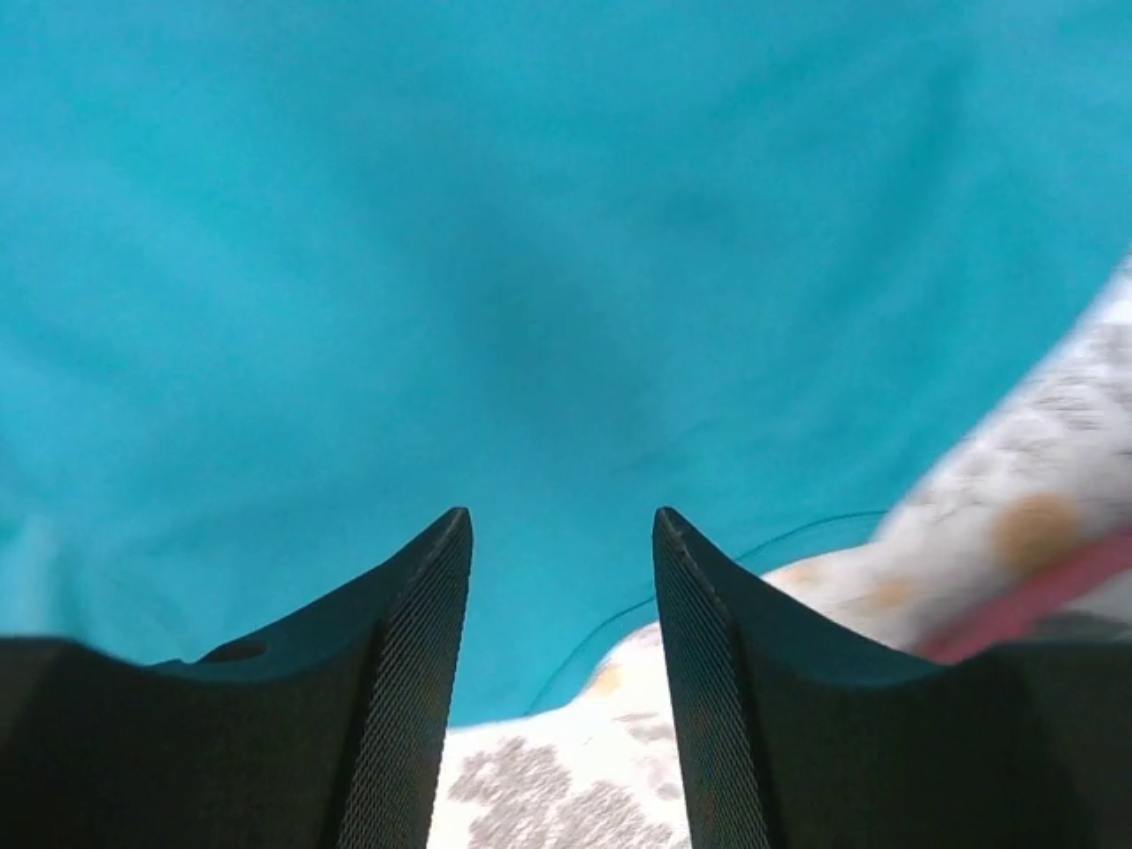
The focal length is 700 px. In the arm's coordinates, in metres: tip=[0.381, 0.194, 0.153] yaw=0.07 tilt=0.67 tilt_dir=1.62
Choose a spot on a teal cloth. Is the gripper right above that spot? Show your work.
Teal cloth: at (359, 266)
Going straight down, the gripper lands at: (557, 410)
Gap right in the picture ≈ -0.077 m
Gap up in the picture ≈ 0.057 m
Picture right, in the arm's axes = (cos(yaw), sin(yaw)) = (cos(0.07), sin(0.07)) = (0.998, 0.070)
Picture up, in the arm's axes = (-sin(yaw), cos(yaw)) = (-0.070, 0.998)
Move = gap right · picture right + gap up · picture up = -0.077 · (0.998, 0.070) + 0.057 · (-0.070, 0.998) = (-0.081, 0.051) m
Target = tip + move = (0.381, 0.194) + (-0.081, 0.051) = (0.300, 0.245) m
Length of the move = √((-0.081)² + 0.051²) = 0.096 m
Lined up (within 0.02 m)? 0.096 ≥ 0.02, so no
